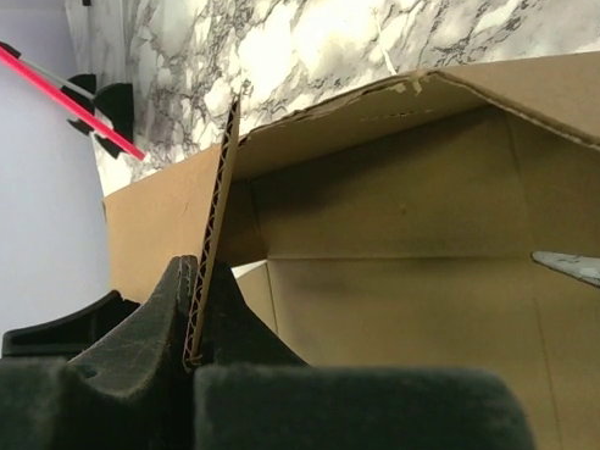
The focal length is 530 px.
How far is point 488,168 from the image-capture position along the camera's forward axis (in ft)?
0.577

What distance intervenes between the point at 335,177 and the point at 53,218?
1.855 feet

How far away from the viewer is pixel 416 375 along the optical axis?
0.114ft

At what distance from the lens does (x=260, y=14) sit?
0.924ft

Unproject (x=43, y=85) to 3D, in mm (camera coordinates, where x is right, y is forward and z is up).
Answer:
(-173, 333, 94)

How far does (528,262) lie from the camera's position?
17.2 centimetres

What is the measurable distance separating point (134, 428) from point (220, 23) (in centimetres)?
31.1

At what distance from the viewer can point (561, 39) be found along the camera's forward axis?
0.156 meters

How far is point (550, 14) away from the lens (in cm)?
15.7

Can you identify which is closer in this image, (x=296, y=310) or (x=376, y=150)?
(x=376, y=150)

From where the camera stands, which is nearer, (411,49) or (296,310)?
(411,49)

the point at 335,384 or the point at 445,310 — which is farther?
the point at 445,310

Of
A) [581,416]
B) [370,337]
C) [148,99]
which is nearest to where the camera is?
[581,416]

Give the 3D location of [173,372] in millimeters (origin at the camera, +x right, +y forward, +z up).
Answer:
(-18, 75, -21)

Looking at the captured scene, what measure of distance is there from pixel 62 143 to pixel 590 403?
0.704 m

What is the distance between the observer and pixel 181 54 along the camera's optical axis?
37.9 cm

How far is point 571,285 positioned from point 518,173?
0.115 ft

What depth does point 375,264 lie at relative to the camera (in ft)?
0.740

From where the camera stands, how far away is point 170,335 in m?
0.088

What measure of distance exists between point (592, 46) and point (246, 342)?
125 millimetres

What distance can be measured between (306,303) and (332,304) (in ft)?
0.058

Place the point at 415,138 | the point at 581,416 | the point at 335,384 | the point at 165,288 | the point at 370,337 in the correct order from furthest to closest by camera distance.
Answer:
the point at 370,337 > the point at 415,138 > the point at 581,416 > the point at 165,288 > the point at 335,384

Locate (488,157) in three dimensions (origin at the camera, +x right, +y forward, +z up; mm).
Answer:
(58, 175, 21)
